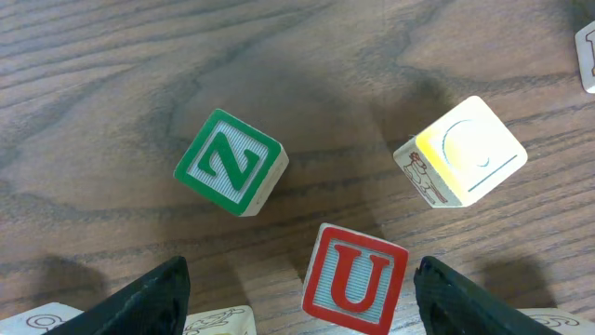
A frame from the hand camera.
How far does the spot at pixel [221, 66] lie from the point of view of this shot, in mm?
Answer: 144 mm
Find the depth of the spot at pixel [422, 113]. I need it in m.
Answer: 0.137 m
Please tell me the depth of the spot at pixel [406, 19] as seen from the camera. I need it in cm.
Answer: 14.4 cm
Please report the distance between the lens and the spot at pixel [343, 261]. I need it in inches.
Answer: 3.9 in
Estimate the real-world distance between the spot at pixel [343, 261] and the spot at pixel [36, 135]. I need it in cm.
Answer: 15.4 cm
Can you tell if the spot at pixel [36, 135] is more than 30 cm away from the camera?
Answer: No
